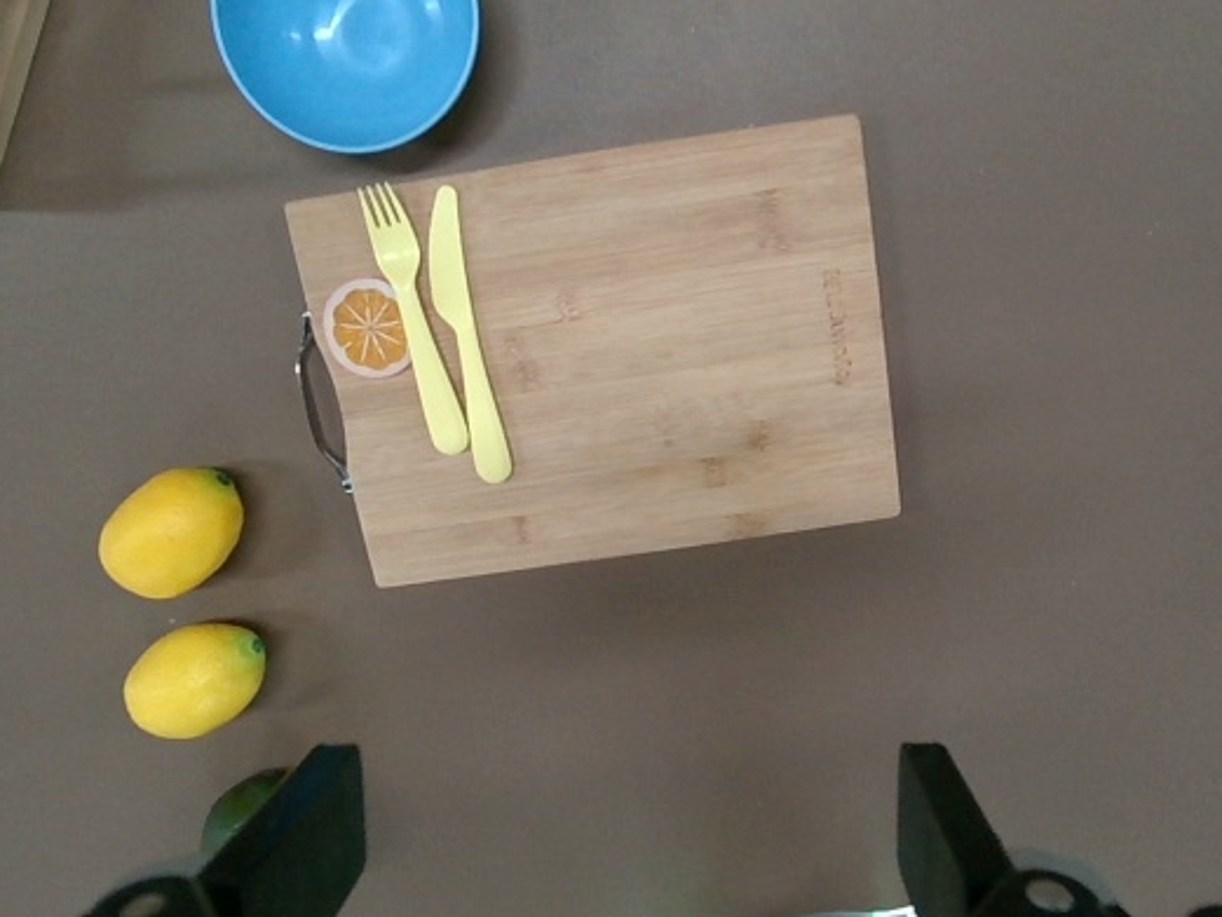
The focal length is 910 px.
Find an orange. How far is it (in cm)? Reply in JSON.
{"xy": [362, 315], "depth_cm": 52.3}
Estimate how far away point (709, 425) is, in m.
0.543
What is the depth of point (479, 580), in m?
0.575
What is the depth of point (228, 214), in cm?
52.6
